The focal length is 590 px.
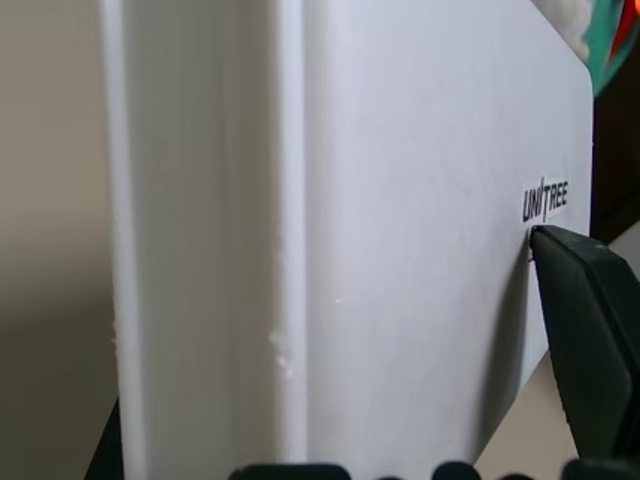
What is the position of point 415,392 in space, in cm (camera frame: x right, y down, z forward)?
(1.4, 2.2, 8.5)

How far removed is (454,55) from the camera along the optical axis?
0.294 feet

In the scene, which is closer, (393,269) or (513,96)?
(393,269)

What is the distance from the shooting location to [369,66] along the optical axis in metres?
0.068

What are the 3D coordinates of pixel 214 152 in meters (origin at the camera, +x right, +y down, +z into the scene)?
(-0.012, -0.010, 0.066)

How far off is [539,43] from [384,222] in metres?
0.090

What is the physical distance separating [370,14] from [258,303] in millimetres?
36

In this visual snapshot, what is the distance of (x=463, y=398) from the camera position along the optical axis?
0.339ft

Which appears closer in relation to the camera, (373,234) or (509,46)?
(373,234)

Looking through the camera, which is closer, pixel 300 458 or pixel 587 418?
pixel 300 458

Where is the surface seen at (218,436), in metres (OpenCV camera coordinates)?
(-0.012, 0.023, 0.070)

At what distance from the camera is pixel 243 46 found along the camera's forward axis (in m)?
0.063

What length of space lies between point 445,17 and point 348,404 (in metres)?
0.057

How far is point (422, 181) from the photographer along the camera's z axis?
8.3cm

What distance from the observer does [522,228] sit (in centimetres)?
13.1

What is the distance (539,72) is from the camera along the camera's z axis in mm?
140

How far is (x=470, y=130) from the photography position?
98 millimetres

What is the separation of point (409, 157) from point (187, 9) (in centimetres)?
3.3

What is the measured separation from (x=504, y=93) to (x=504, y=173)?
0.052 feet

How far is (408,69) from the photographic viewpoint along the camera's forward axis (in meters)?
0.077

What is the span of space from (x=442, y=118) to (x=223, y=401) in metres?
0.050
